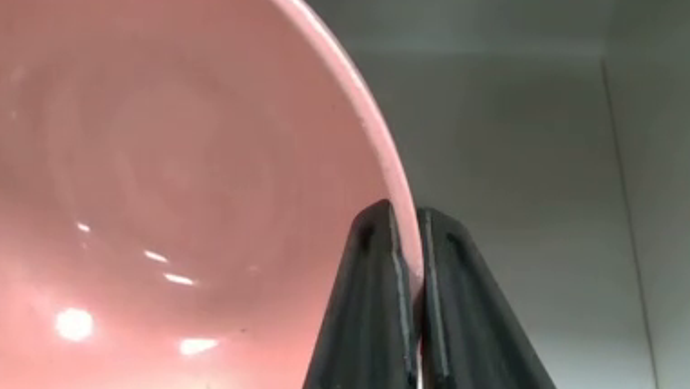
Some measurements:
What's the camera depth reading for the pink bowl located at 58,227?
It's roughly 16.8 cm from the lens.
Can you measure pixel 203,272 to the pink bowl located at 58,227?
About 4.2 cm apart.
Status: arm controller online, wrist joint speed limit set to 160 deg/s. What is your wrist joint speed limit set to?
160 deg/s
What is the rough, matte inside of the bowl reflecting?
The inside of the bowl is actually smooth and glossy, and it is reflecting bright spots of light.
Quick one: pixel 277,60 or pixel 435,145, which is farther out from the camera?
Pixel 435,145 is the more distant one.
How far off is pixel 136,107 from whoever took this picture?
I'd estimate 15.5 cm.
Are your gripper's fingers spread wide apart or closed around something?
They are closed around the rim of the dish.
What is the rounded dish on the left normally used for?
Holding or serving food
